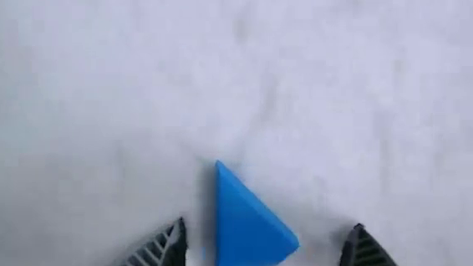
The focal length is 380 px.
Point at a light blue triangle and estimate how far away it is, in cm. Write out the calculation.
Pixel: (247, 237)
Opposite edges: (215, 236), (296, 236)
Apparent size = 296 - 215 = 81 px
Real size ≈ 2.4 cm
Distance = focal length · real size / apparent size = 380 · 2.4 / 81 = 11.3 cm
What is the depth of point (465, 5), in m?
0.103
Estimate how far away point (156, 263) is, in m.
0.104
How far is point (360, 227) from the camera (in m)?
0.114
